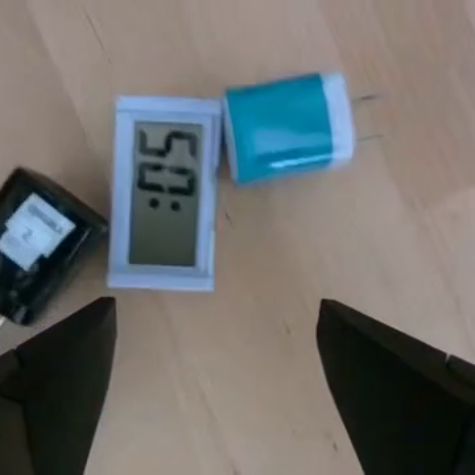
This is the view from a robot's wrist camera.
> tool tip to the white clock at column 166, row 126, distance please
Around 7.0 centimeters, I'd say.
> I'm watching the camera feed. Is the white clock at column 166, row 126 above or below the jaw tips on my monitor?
The white clock at column 166, row 126 appears above the jaw tips in the photo.
